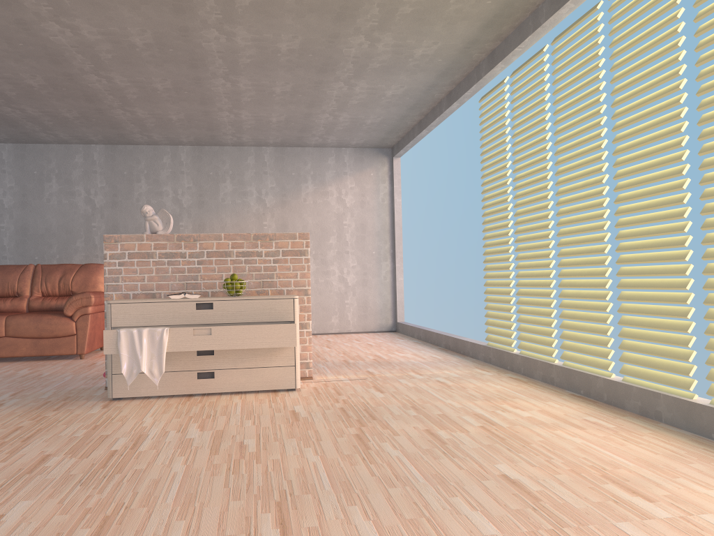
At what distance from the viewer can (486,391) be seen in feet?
12.5

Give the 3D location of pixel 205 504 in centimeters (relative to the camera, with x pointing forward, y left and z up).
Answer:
(197, 48, -75)

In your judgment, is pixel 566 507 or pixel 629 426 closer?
pixel 566 507

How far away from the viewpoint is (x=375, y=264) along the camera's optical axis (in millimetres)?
8269

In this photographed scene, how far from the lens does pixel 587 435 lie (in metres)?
2.72

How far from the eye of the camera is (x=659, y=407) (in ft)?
9.61

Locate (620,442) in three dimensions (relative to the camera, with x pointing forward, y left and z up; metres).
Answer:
(2.59, -1.11, -0.73)

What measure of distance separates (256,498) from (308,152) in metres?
6.55

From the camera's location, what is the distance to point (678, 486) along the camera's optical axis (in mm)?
2034

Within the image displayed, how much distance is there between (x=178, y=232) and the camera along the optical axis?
785cm

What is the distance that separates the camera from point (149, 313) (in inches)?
151

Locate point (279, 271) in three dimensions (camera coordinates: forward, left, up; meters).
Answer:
(4.42, 0.55, -0.03)

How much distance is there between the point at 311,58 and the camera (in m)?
4.92

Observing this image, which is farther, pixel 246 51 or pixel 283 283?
pixel 246 51

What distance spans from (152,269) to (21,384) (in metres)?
1.37

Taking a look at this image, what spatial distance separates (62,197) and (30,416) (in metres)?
4.91

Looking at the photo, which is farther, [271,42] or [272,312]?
[271,42]

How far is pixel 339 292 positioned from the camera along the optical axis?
8.18m

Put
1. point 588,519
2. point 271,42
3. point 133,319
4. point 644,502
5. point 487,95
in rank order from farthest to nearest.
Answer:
point 487,95
point 271,42
point 133,319
point 644,502
point 588,519

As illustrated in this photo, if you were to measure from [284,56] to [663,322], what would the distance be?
3.37 m

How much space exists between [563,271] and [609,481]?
1976 millimetres

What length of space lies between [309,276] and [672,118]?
2.53 meters

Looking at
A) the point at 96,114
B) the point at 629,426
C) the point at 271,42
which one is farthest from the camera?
the point at 96,114
